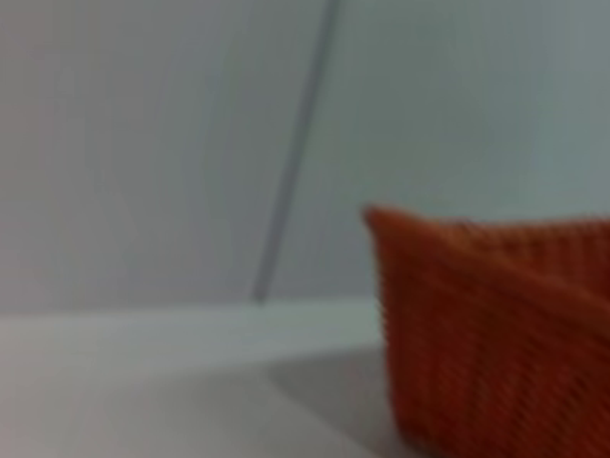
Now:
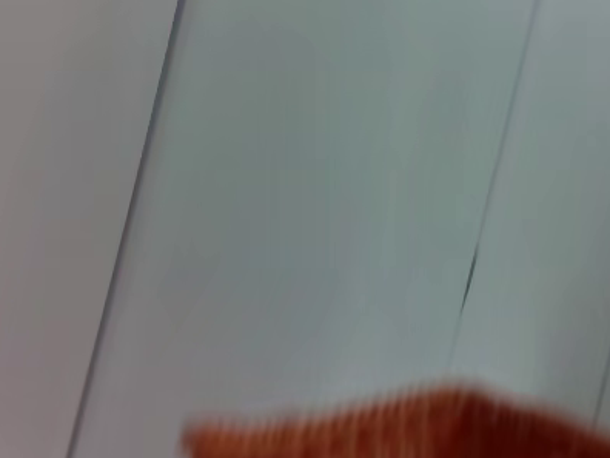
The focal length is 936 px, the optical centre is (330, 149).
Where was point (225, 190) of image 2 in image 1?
[439, 114]
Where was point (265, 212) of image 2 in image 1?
[478, 136]
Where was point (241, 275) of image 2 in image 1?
[454, 195]
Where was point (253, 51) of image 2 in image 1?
out of view
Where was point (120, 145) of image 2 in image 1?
[344, 67]
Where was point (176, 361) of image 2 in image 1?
hidden
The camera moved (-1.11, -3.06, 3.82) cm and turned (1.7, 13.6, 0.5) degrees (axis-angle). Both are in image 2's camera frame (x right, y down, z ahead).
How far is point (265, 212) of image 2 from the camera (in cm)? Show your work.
Same point in image 1: (478, 136)
Lens distortion: small
Without the rotation = (478, 136) rotated by (-1.7, -13.6, -0.5) degrees = (254, 164)
Shift in y = 164 - 212 = -48 px
Pixels from centre = 164 - 149 = 15 px
Depth = (focal length * move down - pixels from centre * move ahead) / shift = (936 * (-3.06) - 15 * 3.82) / (-48) = (-2864.16 - 57.3) / (-48) = -2921.46 / (-48) = 60.9 cm
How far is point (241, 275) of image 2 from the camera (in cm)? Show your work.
Same point in image 1: (454, 195)
Lens distortion: small
Without the rotation = (454, 195) rotated by (-1.7, -13.6, -0.5) degrees = (231, 223)
Shift in y = 223 - 275 = -52 px
Pixels from centre = 223 - 149 = 74 px
Depth = (focal length * move down - pixels from centre * move ahead) / shift = (936 * (-3.06) - 74 * 3.82) / (-52) = (-2864.16 - 282.68) / (-52) = -3146.84 / (-52) = 60.5 cm
